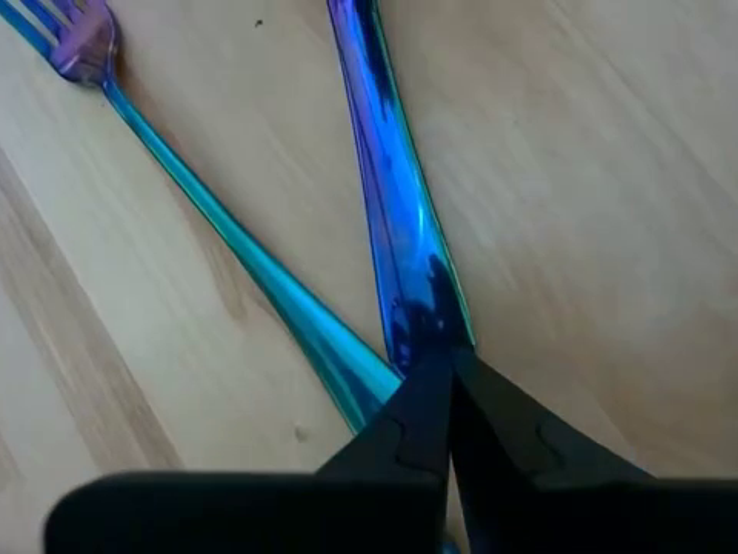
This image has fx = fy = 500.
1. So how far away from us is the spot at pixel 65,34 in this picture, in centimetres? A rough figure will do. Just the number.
11
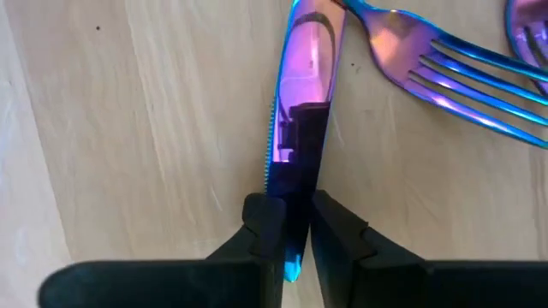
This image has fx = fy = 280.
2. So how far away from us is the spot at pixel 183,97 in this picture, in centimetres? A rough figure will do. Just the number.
11
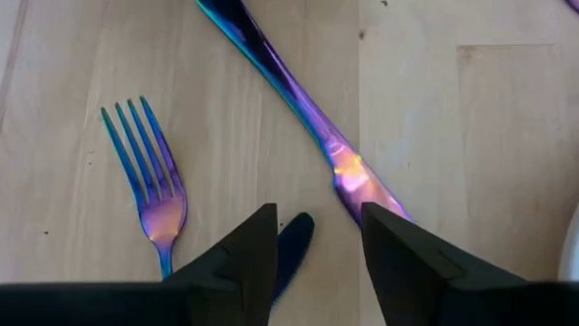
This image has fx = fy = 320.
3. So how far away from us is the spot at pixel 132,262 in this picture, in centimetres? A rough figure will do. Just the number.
15
